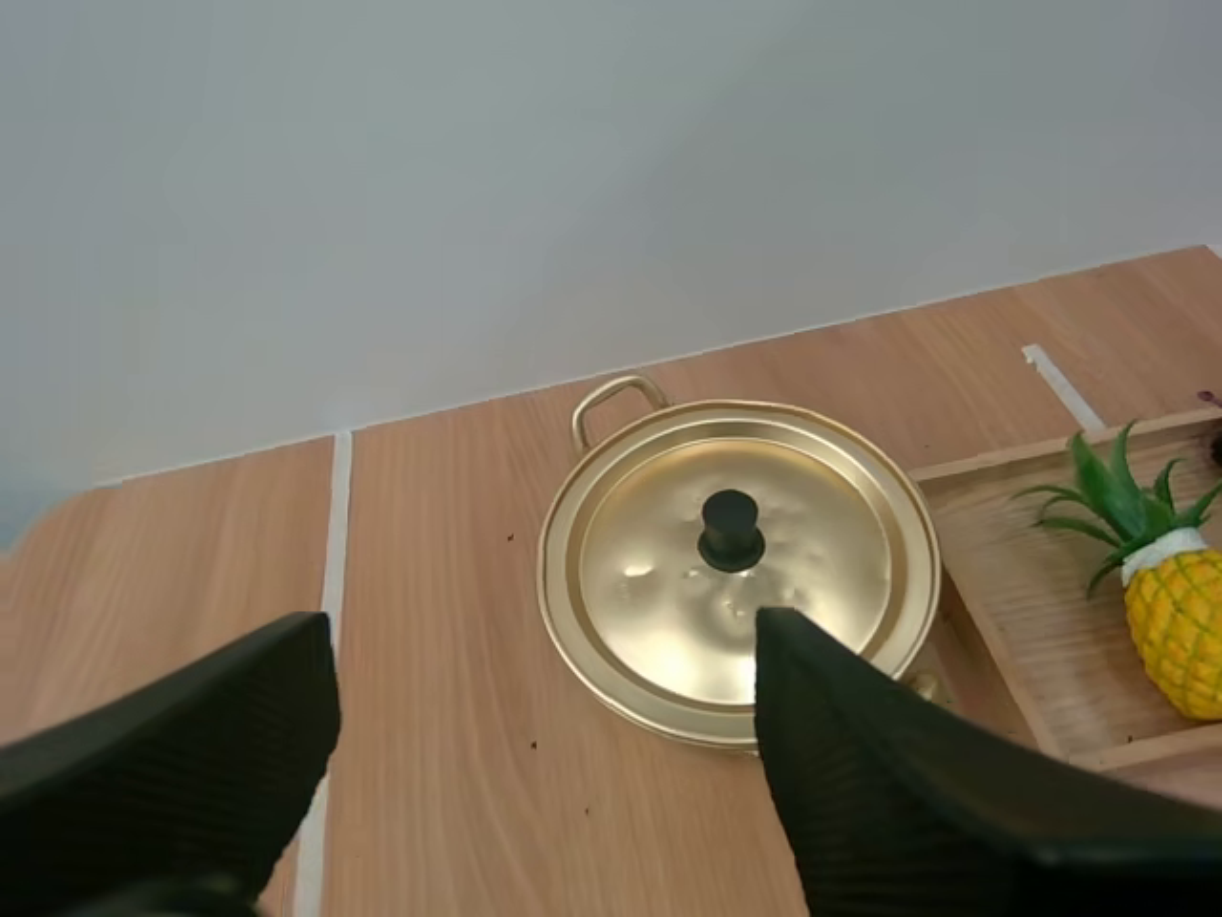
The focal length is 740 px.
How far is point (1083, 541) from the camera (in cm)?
36.9
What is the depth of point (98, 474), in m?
0.492
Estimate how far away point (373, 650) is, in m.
0.395
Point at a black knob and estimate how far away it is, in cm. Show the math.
Position in the image: (732, 530)
Endpoints: (731, 490), (731, 572)
Size in pixels = 572 - 490 = 82 px
Actual size ≈ 3.4 cm
Distance = focal length × actual size / size in pixels = 740 × 3.4 / 82 = 30.7 cm
